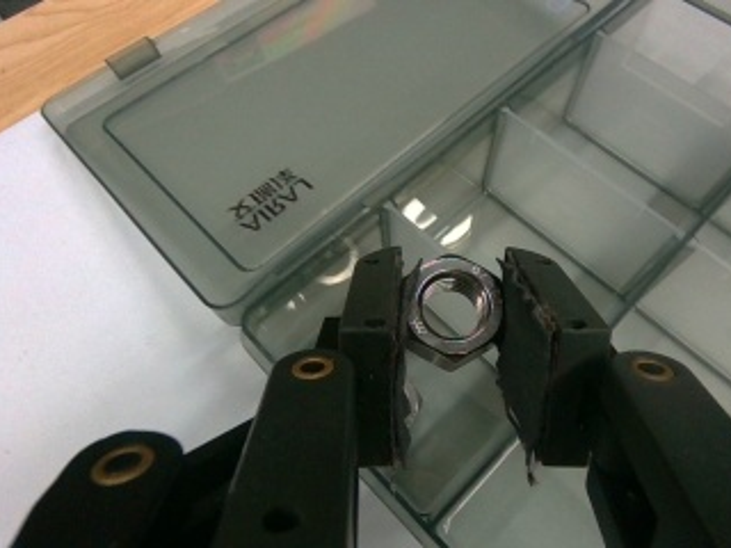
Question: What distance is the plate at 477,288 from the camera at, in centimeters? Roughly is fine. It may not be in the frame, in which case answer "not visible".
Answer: not visible

Question: Tell me the distance from the viewpoint to the point at 492,380. Use centimeters. Roughly is fine.
Answer: around 15cm

Question: Estimate the distance between the camera and the small silver hexagonal metal nut at 448,311. Use centimeters. Roughly is fine. It may not be in the frame, in which case answer "not visible".
Answer: around 15cm

